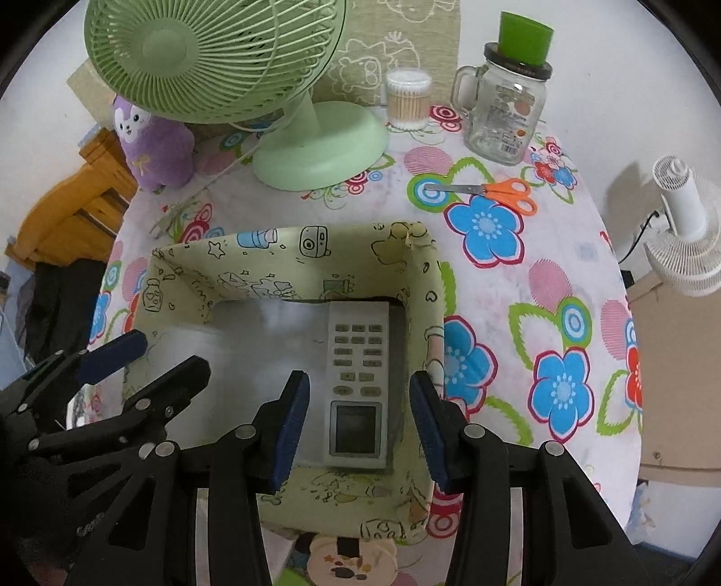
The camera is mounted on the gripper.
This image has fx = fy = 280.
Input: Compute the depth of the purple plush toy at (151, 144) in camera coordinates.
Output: 24.8 centimeters from the camera.
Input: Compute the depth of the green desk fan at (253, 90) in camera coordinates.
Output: 13.8 centimeters from the camera.
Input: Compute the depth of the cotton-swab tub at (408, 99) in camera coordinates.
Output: 25.6 centimeters from the camera.
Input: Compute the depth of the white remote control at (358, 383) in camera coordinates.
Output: 18.5 centimeters from the camera.
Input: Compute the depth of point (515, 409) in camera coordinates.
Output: 18.9 centimeters from the camera.
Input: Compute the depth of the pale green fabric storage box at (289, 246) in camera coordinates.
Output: 15.1 centimeters from the camera.
